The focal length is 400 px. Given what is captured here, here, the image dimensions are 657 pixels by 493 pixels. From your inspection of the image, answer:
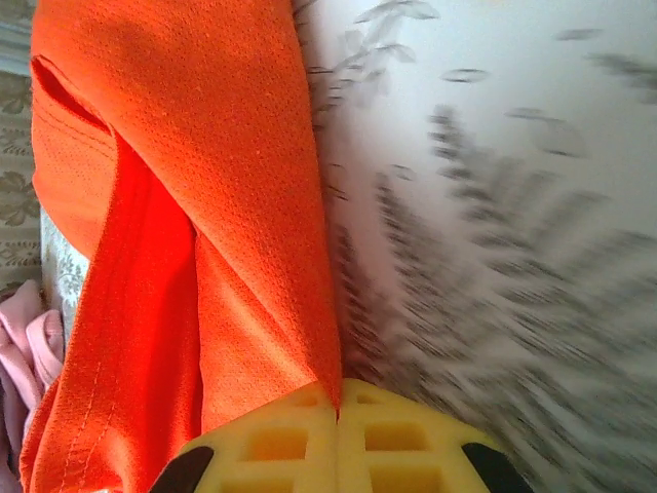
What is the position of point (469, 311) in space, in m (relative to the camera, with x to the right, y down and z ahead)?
(0.027, 0.013, 0.079)

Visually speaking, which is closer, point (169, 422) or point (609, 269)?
point (609, 269)

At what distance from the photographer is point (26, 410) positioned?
379 mm

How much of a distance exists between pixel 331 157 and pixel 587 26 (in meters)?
0.06

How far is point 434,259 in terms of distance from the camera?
8.4 centimetres

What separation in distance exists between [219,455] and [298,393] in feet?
0.08

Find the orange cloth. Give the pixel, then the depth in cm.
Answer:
[205,154], 9.6 cm

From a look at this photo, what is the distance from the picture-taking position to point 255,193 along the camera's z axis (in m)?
0.10

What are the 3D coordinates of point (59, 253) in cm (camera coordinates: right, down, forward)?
(-26.8, 0.7, 39.0)

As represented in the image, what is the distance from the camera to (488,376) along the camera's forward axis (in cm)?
7.6

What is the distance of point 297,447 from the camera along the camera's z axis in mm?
71

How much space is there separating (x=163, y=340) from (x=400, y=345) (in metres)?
0.09

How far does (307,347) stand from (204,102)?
0.07m

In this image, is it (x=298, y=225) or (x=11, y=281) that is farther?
(x=11, y=281)

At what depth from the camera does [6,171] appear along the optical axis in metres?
0.50

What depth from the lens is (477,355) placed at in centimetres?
7.8

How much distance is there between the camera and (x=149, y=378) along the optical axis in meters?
0.13

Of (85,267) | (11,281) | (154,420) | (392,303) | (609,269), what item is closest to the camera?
(609,269)
